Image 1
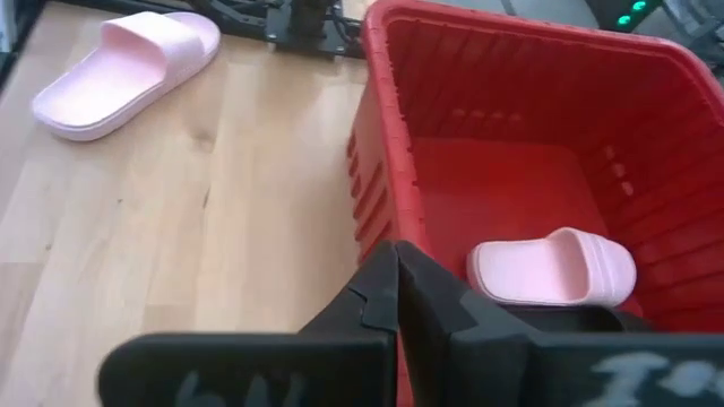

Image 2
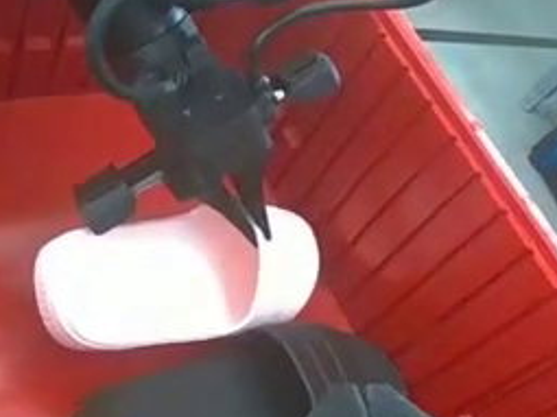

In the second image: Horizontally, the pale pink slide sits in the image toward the left.
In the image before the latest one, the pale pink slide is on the right.
